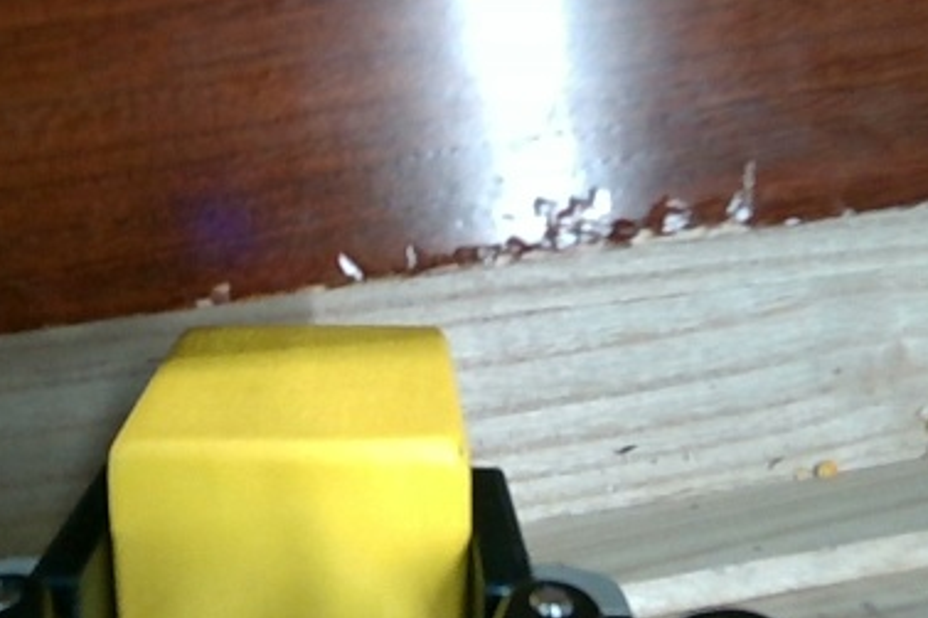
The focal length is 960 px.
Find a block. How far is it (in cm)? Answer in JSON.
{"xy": [291, 464], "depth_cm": 13.0}
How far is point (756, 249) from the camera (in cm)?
25.5
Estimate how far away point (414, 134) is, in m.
0.155
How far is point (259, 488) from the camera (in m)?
0.130
